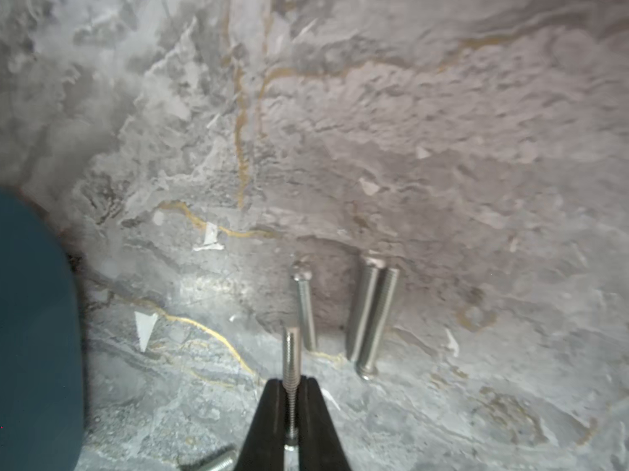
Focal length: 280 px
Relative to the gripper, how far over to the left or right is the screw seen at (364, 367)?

2.6 centimetres to the right

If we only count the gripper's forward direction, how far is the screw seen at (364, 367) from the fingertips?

1.3 centimetres

